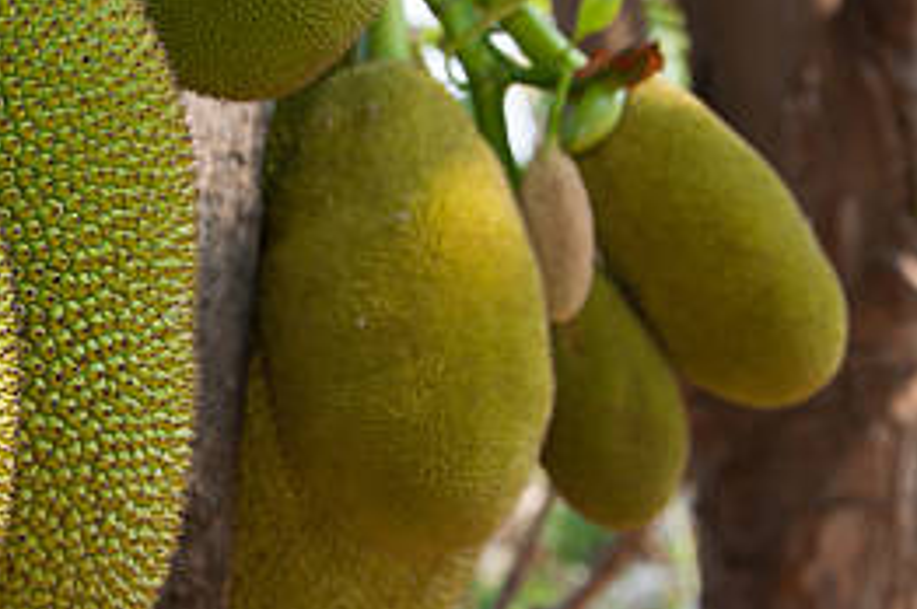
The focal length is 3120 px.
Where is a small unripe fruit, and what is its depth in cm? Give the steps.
Location: (715, 253)
Endpoints: (624, 110), (806, 397)
Size in the image = sqrt((806 - 624)^2 + (397 - 110)^2) = 340 px
Actual size: about 18.7 cm
Distance = focal length * actual size / size in the image = 3120 * 18.7 / 340 = 171.6 cm
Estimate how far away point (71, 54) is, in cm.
121.9
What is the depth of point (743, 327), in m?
1.724
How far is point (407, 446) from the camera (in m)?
1.456
